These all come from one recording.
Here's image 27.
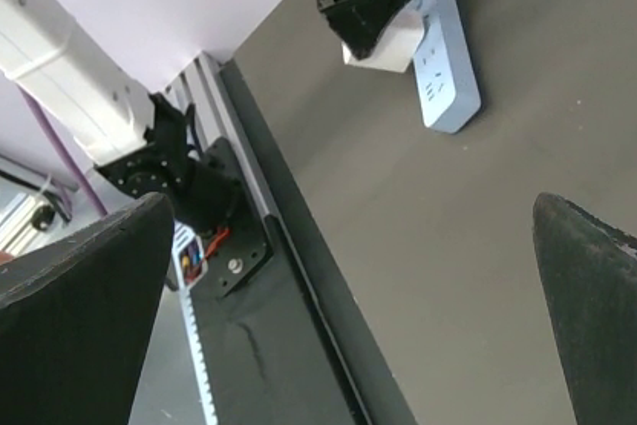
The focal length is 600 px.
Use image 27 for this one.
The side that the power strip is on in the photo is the right.
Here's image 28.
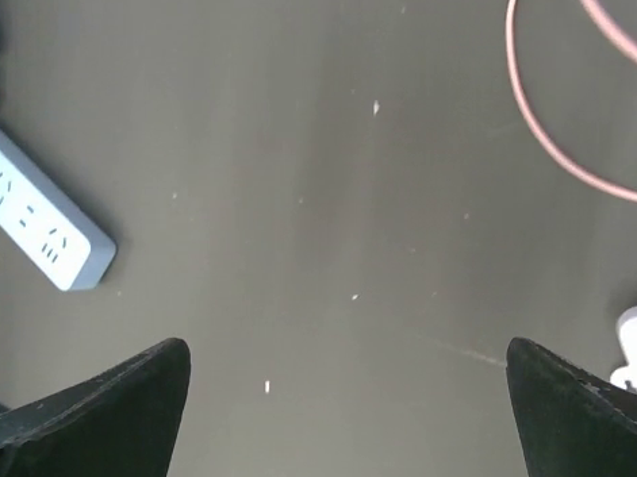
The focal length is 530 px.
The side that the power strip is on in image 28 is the left.
